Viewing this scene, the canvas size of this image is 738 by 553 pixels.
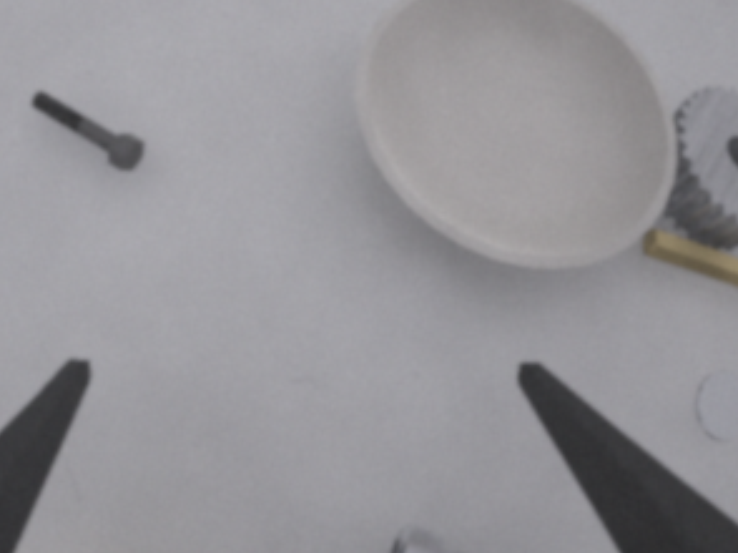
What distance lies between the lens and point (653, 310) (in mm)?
171

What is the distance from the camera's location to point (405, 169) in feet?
0.528

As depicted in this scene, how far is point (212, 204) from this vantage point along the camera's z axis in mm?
167

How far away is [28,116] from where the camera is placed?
0.170m

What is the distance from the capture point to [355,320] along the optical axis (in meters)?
0.162

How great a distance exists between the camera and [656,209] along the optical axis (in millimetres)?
154

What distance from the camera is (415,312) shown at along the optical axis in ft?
0.538

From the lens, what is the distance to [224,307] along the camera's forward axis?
0.524ft
